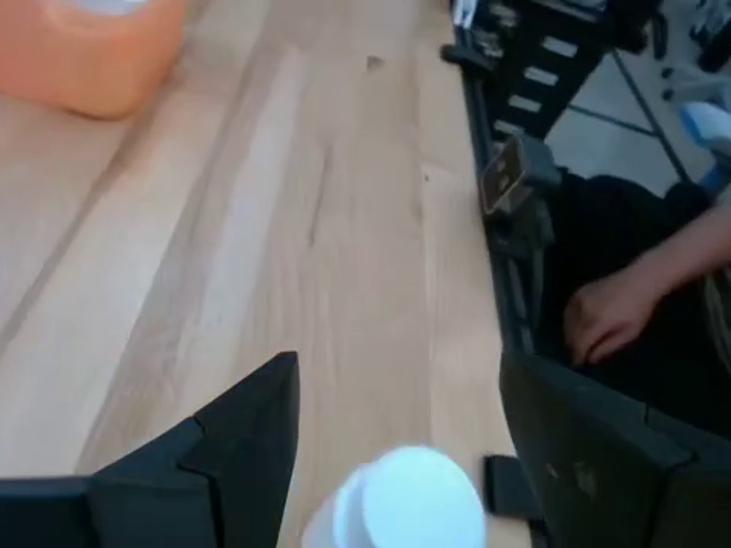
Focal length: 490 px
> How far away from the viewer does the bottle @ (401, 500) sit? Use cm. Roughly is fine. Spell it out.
twelve centimetres
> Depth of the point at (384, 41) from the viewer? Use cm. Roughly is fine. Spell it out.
forty-six centimetres
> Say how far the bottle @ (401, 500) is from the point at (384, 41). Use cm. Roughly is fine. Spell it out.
forty-three centimetres
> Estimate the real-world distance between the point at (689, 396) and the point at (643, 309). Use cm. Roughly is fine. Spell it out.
ten centimetres
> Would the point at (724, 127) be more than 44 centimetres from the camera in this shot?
yep
